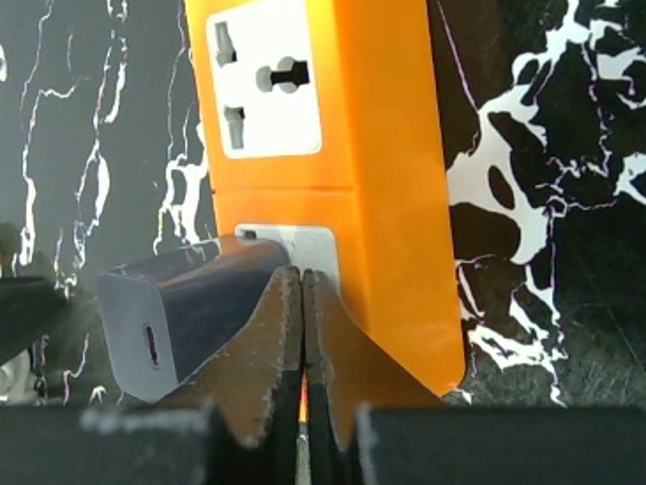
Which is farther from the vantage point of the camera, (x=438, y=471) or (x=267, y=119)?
(x=267, y=119)

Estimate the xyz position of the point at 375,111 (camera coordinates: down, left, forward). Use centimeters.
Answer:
(-2.6, -1.0, 13.8)

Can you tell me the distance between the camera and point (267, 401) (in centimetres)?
7.9

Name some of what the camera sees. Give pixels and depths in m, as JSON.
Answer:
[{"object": "plug", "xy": [184, 309], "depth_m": 0.138}, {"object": "strip", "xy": [306, 25], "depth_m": 0.135}]

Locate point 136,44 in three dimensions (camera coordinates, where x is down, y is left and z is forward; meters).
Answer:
(-0.069, 0.065, 0.236)

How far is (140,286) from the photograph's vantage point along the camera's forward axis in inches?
5.51

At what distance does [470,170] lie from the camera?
15.4cm

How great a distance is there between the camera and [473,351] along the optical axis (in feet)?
0.54

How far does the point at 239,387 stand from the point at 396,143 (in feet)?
0.24

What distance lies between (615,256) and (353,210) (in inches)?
2.04

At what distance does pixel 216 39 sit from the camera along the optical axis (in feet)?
0.51

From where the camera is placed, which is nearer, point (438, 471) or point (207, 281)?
point (438, 471)

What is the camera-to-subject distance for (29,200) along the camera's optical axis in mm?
328

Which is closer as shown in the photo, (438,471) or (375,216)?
(438,471)

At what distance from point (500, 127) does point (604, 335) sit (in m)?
0.05

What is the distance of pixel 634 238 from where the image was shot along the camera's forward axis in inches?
5.23

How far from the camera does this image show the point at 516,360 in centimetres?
15.8

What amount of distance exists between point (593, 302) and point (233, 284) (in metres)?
0.07
